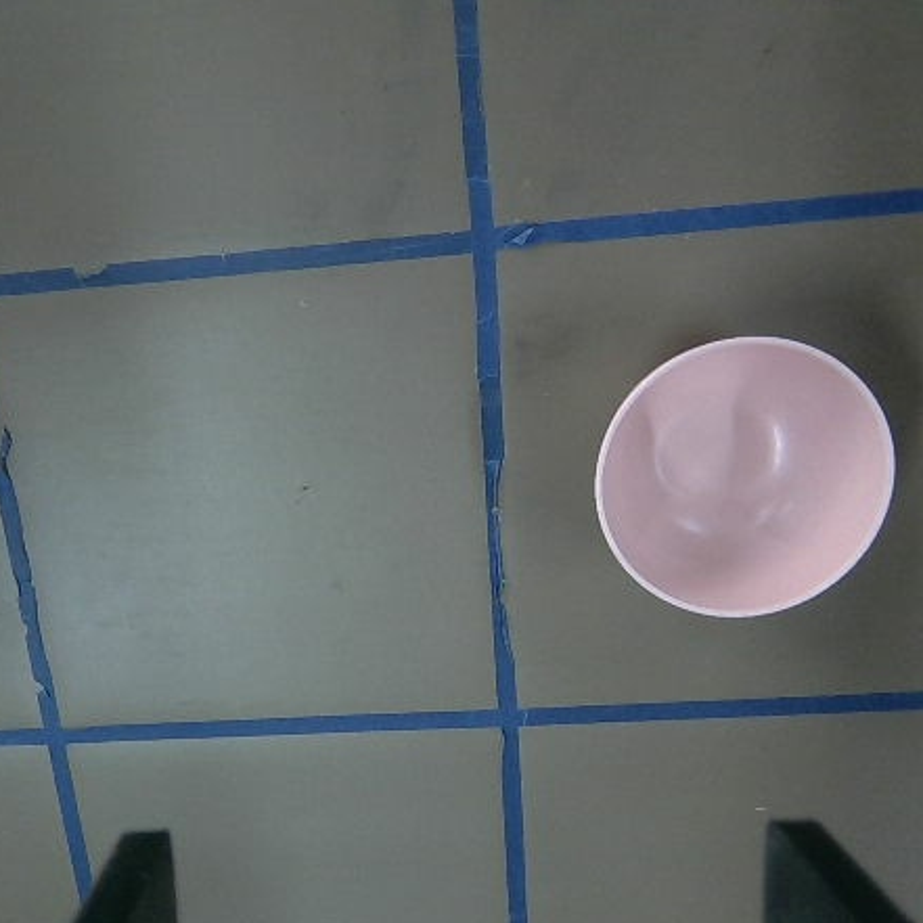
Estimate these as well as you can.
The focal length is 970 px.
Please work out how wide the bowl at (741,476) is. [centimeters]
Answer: Roughly 11.9 centimeters.
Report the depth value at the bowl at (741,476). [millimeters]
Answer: Roughly 447 millimeters.
